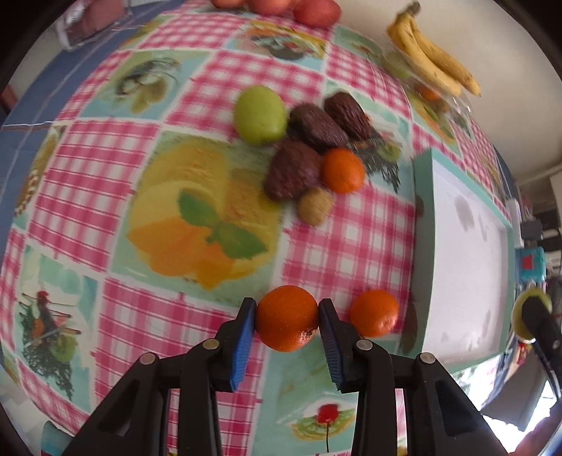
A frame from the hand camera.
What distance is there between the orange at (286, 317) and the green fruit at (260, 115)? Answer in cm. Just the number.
12.4
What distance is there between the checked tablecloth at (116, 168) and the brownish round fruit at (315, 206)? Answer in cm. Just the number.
15.2
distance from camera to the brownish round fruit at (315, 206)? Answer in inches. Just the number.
5.3
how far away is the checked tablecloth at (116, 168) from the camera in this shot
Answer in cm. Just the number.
11.9
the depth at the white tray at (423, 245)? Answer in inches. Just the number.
6.3
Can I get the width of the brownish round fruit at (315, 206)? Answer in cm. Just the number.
2.1
